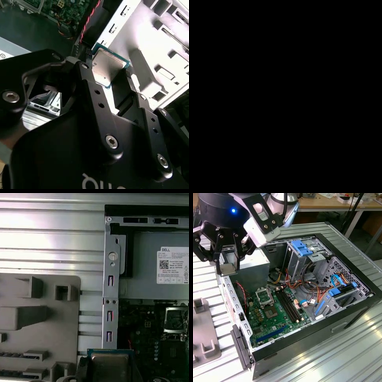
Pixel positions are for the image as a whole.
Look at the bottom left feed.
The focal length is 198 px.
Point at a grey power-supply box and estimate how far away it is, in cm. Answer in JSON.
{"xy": [179, 265], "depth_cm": 22.5}
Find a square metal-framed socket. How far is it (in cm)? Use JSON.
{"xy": [178, 319], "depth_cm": 36.4}
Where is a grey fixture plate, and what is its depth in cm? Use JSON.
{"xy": [19, 325], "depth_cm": 25.3}
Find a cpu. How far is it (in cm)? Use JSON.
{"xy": [109, 372], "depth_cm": 15.8}
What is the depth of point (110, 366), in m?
0.16
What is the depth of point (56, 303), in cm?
38.3
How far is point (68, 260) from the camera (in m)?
0.39
